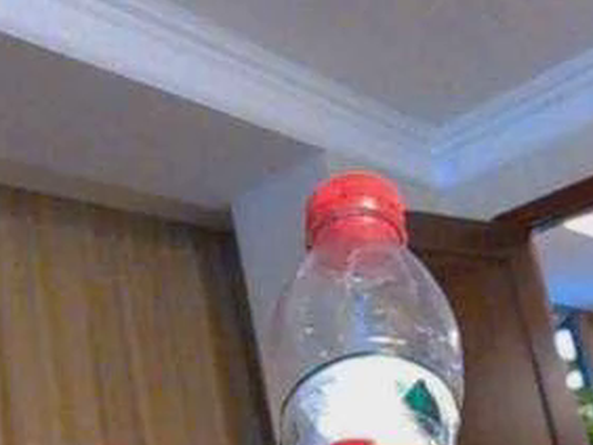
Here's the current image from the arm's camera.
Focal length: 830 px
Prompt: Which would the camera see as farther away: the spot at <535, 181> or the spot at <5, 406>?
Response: the spot at <535, 181>

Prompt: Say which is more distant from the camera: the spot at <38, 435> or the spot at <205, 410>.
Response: the spot at <205, 410>

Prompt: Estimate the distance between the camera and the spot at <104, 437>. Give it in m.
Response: approx. 2.56 metres

